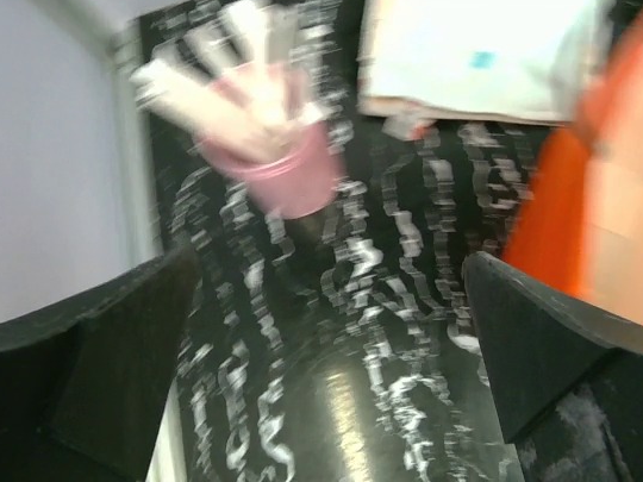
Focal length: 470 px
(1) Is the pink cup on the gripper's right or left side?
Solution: Going by the photo, left.
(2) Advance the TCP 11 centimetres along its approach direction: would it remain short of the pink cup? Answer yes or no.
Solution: yes
